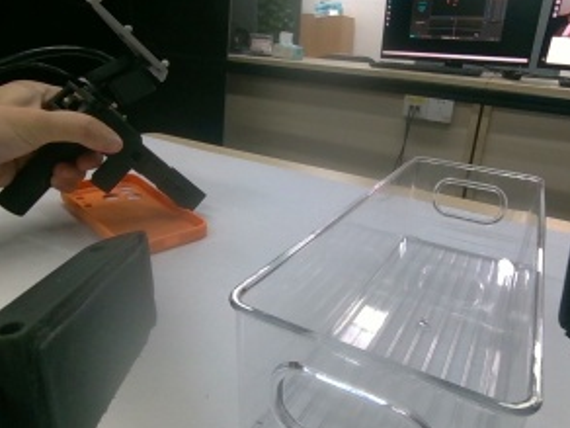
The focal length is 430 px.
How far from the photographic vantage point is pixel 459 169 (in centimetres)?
32.5

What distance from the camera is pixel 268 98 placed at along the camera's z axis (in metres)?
1.779

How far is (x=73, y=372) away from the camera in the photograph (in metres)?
0.061

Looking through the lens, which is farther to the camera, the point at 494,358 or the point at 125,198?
the point at 125,198

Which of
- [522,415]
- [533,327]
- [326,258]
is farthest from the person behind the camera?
[326,258]

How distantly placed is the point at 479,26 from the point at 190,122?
117.0cm

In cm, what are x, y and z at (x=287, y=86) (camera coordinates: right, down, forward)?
(1.6, -51.0, 171.0)

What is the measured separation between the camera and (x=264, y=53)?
2062 mm

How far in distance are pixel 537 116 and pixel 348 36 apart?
192.2cm

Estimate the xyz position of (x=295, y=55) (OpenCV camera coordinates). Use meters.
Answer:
(0.051, -0.690, 1.852)

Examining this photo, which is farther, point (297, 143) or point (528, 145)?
point (297, 143)

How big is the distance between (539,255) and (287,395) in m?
0.129

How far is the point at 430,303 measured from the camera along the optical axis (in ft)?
0.905

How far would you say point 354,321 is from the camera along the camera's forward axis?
0.839ft

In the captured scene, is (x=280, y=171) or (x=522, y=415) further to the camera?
(x=280, y=171)

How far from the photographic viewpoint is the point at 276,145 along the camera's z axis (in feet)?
5.993

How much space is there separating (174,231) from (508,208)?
0.272 metres

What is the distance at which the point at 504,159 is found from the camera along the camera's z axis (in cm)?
139.9

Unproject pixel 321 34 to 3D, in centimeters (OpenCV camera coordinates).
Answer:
(26.7, -130.4, 306.4)

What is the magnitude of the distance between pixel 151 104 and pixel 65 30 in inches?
13.57

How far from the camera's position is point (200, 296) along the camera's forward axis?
280mm

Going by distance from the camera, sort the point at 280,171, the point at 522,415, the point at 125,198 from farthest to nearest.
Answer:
1. the point at 280,171
2. the point at 125,198
3. the point at 522,415

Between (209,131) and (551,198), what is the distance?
1.204m
